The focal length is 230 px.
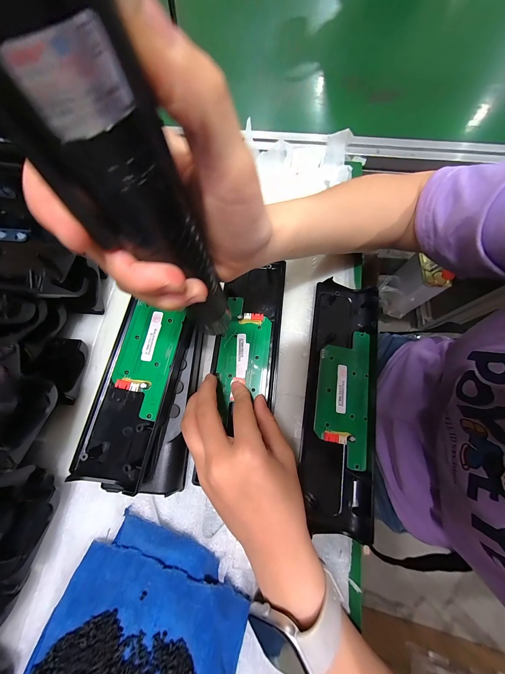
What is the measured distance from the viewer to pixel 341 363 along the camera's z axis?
0.249 meters

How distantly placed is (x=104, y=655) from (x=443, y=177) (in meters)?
0.502

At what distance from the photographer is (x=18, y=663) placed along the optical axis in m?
0.190

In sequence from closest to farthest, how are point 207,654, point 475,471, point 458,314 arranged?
point 207,654 → point 475,471 → point 458,314

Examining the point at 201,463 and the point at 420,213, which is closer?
the point at 201,463

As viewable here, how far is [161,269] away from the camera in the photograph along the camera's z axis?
10.9 cm

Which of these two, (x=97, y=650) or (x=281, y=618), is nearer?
(x=281, y=618)

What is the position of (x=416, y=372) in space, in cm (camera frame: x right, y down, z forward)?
(24.9, 5.4, 35.5)

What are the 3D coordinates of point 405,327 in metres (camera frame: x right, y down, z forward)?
(0.709, -0.043, 1.078)

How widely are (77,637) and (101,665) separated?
0.027m

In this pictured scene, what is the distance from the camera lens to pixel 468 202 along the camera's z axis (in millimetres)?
202

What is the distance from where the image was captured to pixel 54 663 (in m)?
0.184

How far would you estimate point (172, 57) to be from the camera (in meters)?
0.063

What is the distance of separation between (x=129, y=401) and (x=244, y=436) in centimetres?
11.8

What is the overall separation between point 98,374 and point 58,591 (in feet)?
0.622

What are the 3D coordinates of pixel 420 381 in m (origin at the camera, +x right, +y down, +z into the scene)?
(0.246, 0.065, 0.342)

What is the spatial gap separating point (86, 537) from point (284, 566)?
0.184m

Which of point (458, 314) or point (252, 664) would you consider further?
point (458, 314)

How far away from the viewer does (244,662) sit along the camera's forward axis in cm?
19.4

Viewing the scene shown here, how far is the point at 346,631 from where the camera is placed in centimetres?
16.2

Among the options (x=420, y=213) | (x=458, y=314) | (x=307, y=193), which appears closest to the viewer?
(x=420, y=213)

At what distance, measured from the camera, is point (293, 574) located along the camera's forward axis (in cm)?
16.0

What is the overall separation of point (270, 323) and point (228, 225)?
15.4 cm
